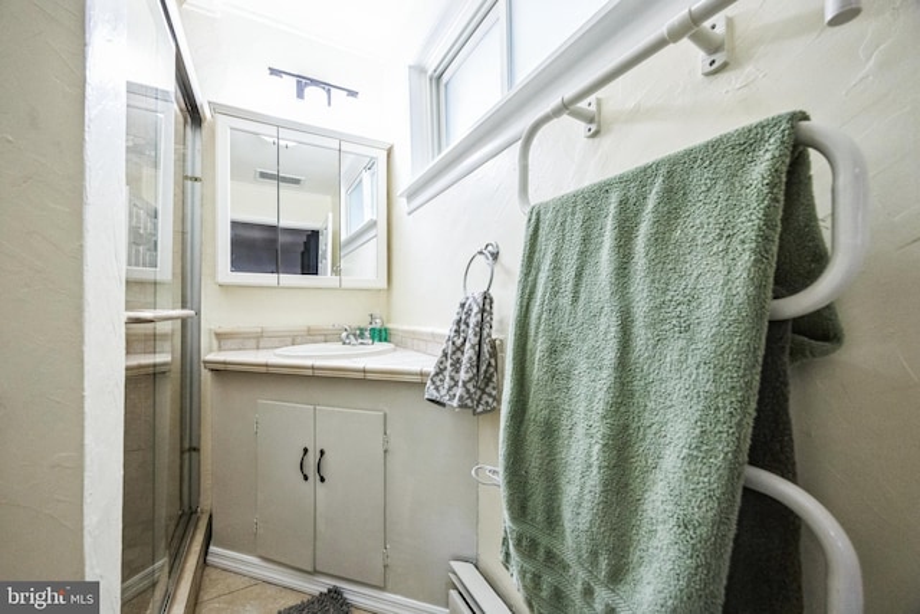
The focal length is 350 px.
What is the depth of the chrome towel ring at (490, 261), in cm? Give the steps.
Endpoints: (497, 243), (465, 296)
Real size ≈ 19.0 cm
Apparent size = √((497 - 465)² + (296 - 243)²) = 62 px
Depth = focal length · real size / apparent size = 350 · 19.0 / 62 = 107.3 cm
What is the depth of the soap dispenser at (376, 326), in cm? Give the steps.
Endpoints: (374, 313), (376, 343)
Real size ≈ 15.8 cm
Apparent size = √((376 - 374)² + (343 - 313)²) = 30 px
Depth = focal length · real size / apparent size = 350 · 15.8 / 30 = 184.3 cm
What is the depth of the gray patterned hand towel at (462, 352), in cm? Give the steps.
Endpoints: (486, 291), (457, 409)
Real size ≈ 33.2 cm
Apparent size = √((486 - 457)² + (409 - 291)²) = 122 px
Depth = focal length · real size / apparent size = 350 · 33.2 / 122 = 95.2 cm
